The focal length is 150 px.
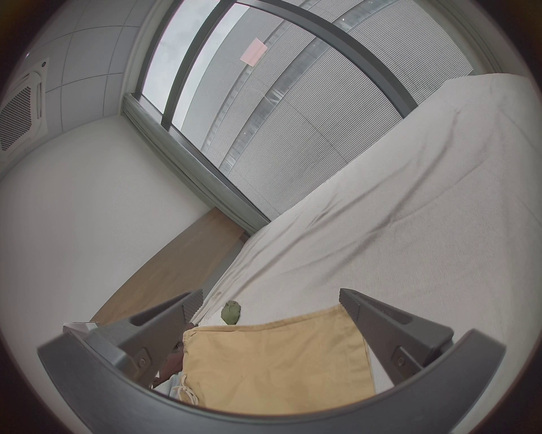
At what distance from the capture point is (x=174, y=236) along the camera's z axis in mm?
1082

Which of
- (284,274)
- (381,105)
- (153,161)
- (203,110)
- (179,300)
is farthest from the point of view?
(153,161)

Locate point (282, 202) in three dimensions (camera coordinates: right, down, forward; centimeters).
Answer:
(10.8, -12.6, 123.9)

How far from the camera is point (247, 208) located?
129.4 centimetres

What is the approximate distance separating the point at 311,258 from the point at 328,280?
0.363ft

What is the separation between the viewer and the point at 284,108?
868mm

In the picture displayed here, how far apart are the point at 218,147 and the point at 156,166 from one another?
0.74 m

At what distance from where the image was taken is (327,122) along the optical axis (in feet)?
2.69

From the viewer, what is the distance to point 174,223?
1140 millimetres

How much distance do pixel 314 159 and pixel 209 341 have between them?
43.50 inches

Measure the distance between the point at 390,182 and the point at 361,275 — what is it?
10.50 inches

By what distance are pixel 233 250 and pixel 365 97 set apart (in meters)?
1.57

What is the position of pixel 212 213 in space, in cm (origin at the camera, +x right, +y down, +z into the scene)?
(-55.8, -4.3, 135.3)

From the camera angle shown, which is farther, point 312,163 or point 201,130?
point 201,130

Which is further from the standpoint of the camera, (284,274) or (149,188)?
(149,188)

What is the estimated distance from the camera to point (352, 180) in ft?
1.75

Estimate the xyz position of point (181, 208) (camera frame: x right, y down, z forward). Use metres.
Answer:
(-0.834, -0.090, 1.253)

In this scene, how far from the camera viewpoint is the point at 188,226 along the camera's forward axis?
47.53 inches

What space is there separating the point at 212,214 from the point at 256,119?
915 mm

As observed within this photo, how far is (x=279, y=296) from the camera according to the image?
0.35 m

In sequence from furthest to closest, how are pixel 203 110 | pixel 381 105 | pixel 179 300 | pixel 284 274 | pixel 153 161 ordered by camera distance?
pixel 153 161 > pixel 203 110 > pixel 381 105 > pixel 284 274 > pixel 179 300

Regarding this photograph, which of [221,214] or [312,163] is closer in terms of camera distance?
[312,163]

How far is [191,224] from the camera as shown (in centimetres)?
123.7
